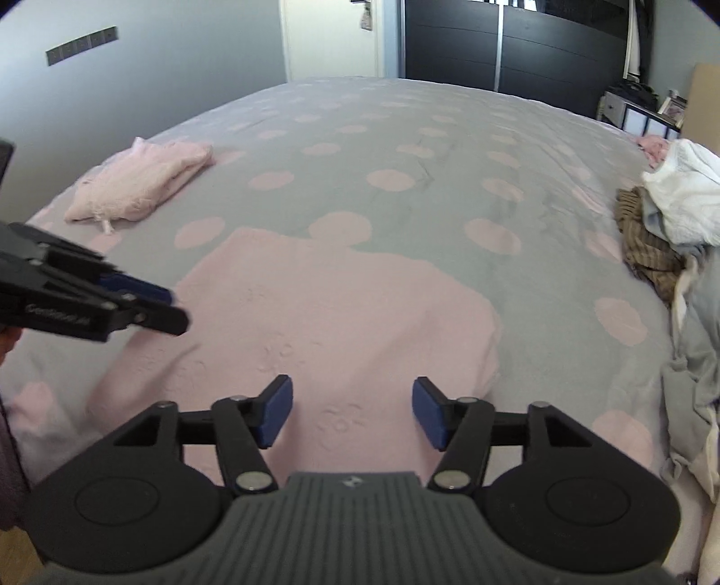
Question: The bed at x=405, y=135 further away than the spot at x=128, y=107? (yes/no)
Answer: no

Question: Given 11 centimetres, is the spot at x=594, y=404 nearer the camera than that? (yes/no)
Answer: no

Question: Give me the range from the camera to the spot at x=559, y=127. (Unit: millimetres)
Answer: ~821 millimetres

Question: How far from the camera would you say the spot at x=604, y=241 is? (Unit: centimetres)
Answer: ~37.8 centimetres

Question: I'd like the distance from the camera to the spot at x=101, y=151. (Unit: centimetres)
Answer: ~127.7 centimetres

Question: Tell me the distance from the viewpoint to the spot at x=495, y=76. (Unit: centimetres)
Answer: ~180.1 centimetres

